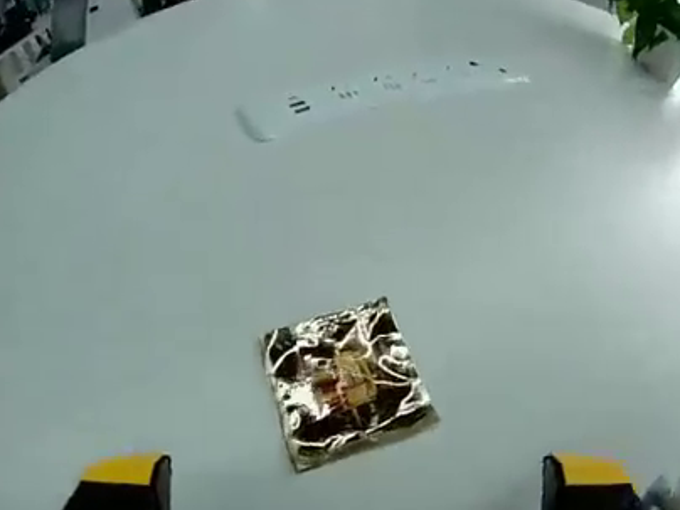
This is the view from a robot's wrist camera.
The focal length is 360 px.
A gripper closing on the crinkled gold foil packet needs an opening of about 65 mm.
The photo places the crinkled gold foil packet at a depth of 156 mm.
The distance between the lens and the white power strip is 263 mm.
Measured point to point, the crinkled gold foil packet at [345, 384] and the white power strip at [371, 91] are 241 mm apart.
